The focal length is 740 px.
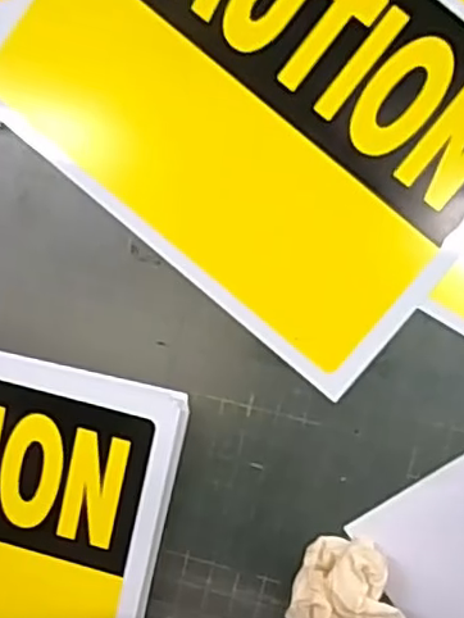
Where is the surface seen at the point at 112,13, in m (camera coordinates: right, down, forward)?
(-0.082, -0.200, 0.546)

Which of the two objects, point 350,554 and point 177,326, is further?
point 177,326

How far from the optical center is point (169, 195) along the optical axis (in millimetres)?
536

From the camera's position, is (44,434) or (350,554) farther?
(44,434)

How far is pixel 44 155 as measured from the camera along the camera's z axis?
549 millimetres

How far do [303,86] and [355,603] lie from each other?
1.145 feet

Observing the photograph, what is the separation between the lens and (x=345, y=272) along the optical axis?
51.5 cm

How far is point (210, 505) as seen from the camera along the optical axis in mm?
525

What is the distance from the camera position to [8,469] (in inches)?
20.94

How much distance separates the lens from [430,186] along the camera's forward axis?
507 millimetres

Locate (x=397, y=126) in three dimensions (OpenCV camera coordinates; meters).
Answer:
(0.111, -0.119, 0.513)

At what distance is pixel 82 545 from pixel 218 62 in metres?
0.353

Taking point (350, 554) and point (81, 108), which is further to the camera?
point (81, 108)

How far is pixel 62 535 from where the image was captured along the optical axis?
522 mm

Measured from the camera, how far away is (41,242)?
55.0cm

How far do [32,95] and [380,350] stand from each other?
305 millimetres

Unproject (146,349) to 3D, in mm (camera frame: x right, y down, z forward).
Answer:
(-61, 31, 533)

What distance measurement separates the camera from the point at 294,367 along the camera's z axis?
516 mm

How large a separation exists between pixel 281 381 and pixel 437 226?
0.487ft

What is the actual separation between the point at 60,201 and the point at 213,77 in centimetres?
13.7

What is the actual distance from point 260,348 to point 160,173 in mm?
141
